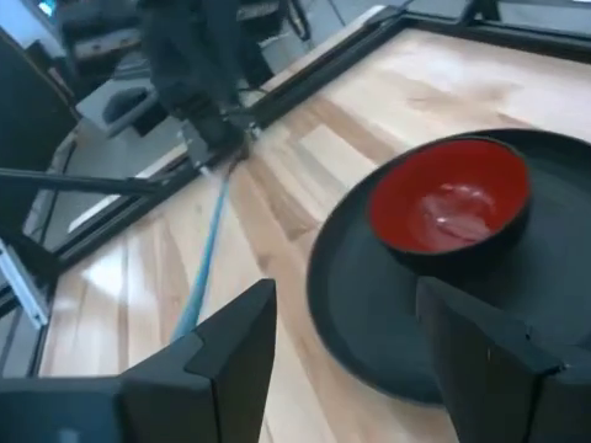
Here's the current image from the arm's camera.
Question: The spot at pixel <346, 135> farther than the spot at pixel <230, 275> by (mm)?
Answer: 78 millimeters more distance.

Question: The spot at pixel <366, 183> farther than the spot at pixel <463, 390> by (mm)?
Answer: 312 millimeters more distance.

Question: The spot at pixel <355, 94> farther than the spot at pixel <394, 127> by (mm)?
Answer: 107 millimeters more distance.

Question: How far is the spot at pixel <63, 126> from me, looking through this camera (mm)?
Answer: Roughly 3918 millimeters from the viewpoint.

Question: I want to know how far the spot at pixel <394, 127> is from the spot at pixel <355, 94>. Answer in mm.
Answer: I'd say 135 millimeters.

